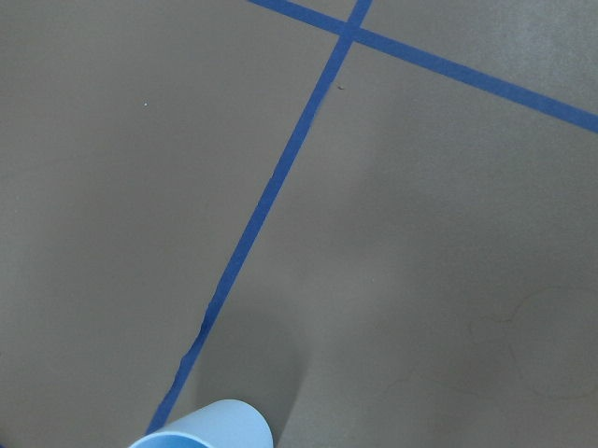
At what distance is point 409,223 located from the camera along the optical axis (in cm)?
28.0

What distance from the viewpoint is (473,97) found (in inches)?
10.86

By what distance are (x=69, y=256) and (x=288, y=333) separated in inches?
7.13

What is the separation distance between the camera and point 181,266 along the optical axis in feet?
1.022

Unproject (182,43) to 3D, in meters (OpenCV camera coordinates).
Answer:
(-0.087, -0.134, 0.322)

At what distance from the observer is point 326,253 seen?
290mm

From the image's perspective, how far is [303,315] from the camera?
29.1 cm

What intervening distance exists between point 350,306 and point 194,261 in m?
0.115

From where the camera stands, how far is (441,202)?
0.277 meters

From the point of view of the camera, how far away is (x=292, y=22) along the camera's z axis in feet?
0.998

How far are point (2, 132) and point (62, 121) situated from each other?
58 millimetres

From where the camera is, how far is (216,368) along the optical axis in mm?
302

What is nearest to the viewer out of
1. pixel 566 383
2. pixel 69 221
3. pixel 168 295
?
pixel 566 383

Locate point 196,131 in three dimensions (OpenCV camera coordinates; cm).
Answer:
(-7.5, -6.7, 31.5)

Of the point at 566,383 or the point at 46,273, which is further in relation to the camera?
the point at 46,273

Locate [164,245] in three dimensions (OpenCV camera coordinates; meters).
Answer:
(-0.098, 0.017, 0.315)

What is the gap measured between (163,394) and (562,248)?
0.283 meters

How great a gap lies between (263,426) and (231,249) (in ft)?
0.391

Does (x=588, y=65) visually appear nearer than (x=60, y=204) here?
Yes

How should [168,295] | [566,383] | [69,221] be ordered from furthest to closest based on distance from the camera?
[69,221] → [168,295] → [566,383]

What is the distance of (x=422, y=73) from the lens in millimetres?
283

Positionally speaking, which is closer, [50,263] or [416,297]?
[416,297]

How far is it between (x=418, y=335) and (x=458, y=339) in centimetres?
2.4
